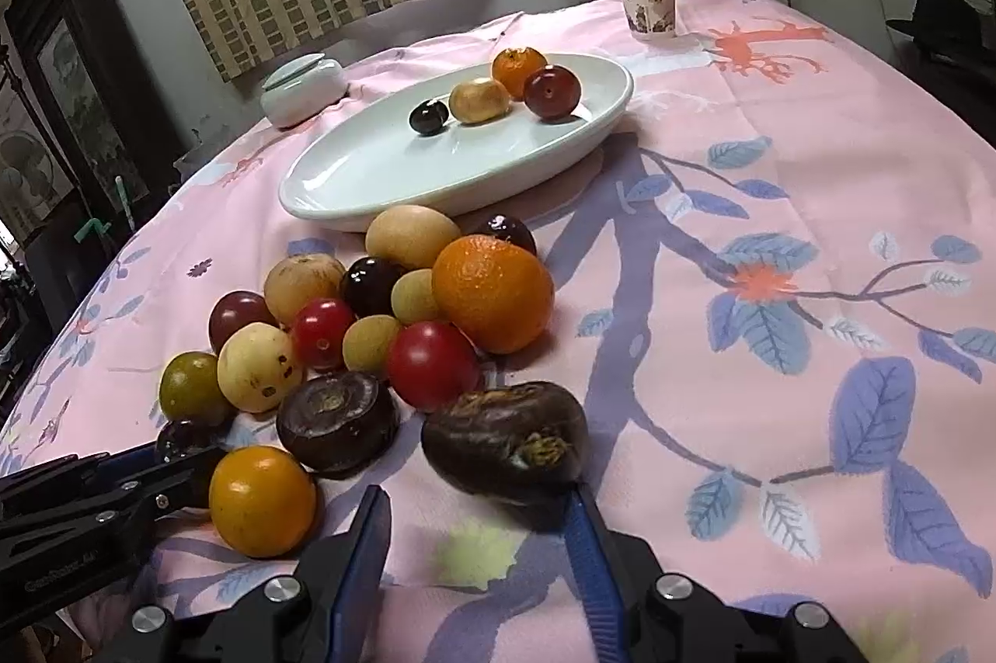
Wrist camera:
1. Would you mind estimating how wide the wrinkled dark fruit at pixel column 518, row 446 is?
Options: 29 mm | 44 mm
29 mm
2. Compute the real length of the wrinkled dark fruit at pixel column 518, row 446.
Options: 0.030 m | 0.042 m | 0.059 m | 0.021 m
0.042 m
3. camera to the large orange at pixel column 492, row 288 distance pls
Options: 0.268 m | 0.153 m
0.153 m
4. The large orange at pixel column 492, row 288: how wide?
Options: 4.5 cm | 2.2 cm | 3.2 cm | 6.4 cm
4.5 cm
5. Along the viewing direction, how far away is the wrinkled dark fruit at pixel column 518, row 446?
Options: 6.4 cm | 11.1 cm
11.1 cm
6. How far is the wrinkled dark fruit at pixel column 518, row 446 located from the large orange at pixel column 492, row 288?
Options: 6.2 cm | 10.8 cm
6.2 cm
